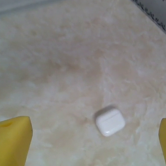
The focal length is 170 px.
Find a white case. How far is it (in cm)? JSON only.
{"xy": [110, 121], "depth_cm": 34.5}
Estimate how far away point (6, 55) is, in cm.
39.5
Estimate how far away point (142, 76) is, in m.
0.446
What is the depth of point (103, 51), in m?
0.461
